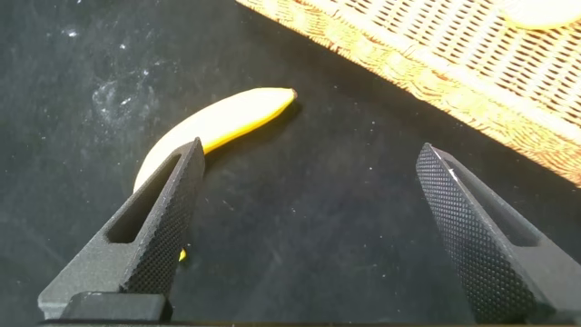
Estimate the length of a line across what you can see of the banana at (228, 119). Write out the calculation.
Real size ≈ 14.7 cm
Endpoints: (142, 163), (289, 88)
Size in pixels = sqrt((289 - 142)^2 + (163 - 88)^2) = 165 px
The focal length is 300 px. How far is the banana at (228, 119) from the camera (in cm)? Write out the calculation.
Depth = focal length * real size / size in pixels = 300 * 14.7 / 165 = 26.7 cm
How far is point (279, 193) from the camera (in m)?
0.267
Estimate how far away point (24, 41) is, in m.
0.322
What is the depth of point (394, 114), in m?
0.255
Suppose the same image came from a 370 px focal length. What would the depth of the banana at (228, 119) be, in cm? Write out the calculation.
Depth = focal length * real size / size in pixels = 370 * 14.7 / 165 = 33.0 cm
